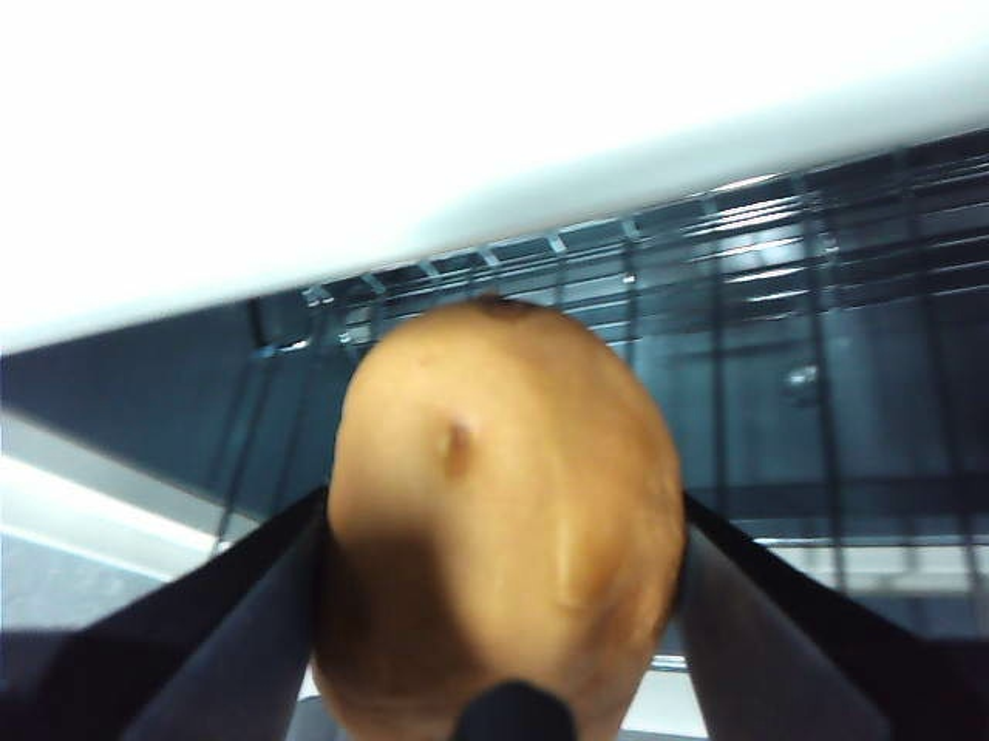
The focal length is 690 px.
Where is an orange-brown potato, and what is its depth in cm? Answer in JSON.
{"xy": [506, 502], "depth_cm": 9.1}
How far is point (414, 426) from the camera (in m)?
0.096
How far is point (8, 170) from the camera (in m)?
0.081
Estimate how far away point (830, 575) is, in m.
0.180
